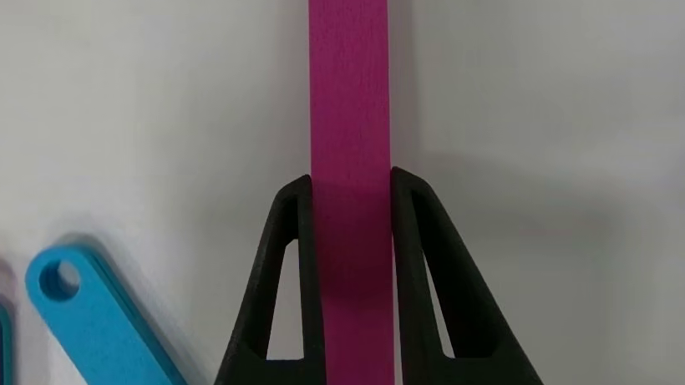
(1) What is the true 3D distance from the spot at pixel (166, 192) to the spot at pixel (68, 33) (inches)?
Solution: Straight line: 1.8 in.
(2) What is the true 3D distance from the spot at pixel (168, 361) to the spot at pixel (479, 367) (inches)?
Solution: Straight line: 3.2 in.
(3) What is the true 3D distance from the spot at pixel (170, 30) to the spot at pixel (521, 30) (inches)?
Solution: Straight line: 3.3 in.
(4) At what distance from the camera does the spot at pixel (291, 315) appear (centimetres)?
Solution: It's roughly 13.3 cm from the lens.
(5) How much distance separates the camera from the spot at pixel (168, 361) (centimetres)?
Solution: Roughly 13.1 cm.
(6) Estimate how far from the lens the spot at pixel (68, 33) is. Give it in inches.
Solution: The depth is 5.2 in.
